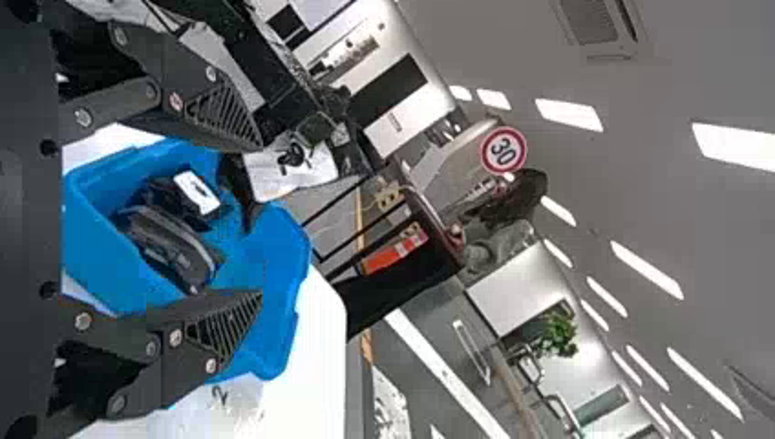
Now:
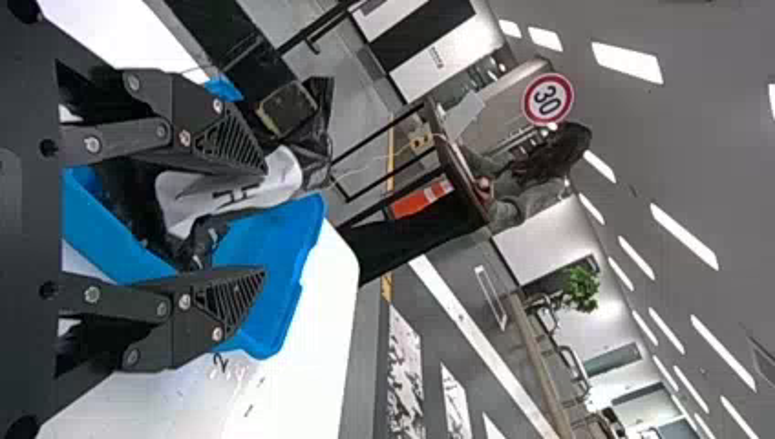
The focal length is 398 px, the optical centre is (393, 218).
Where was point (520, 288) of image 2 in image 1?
[499, 339]
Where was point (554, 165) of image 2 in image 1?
[518, 209]
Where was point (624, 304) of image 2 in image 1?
[602, 346]
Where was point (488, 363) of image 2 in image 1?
[478, 420]
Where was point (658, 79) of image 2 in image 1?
[599, 127]
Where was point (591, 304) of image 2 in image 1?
[571, 348]
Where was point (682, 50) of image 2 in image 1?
[615, 101]
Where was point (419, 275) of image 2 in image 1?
[398, 332]
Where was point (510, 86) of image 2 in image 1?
[466, 144]
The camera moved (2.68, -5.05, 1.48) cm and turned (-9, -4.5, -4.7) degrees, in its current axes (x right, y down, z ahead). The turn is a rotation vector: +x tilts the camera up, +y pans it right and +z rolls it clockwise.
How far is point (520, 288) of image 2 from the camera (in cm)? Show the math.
Match in image 1: (499, 339)
Lens distortion: small
With the camera's turn undone = (499, 339) rotated by (9, 4.5, 4.7) degrees = (521, 285)
Shift in y = 285 − 288 = -3 px, too small to triangulate
Depth by eye ≈ 703.7 cm
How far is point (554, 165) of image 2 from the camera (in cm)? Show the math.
Match in image 1: (518, 209)
Lens distortion: small
With the camera's turn undone = (518, 209) rotated by (9, 4.5, 4.7) degrees = (558, 157)
Shift in y = 157 − 165 = -8 px, too small to triangulate
Depth by eye ≈ 198.7 cm
